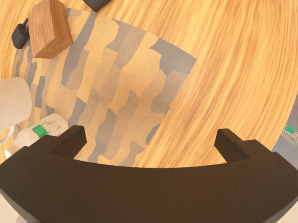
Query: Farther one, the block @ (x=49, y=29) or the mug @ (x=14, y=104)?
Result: That would be the mug.
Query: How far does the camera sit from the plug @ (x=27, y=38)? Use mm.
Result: Approximately 111 mm.
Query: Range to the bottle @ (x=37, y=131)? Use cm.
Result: The depth is 10.7 cm.
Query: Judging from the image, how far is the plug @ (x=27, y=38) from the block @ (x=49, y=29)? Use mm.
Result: It's about 101 mm.
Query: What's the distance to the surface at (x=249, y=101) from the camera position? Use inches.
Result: The camera is 5.9 in from the surface at (x=249, y=101).
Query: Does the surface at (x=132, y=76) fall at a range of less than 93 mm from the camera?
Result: Nope
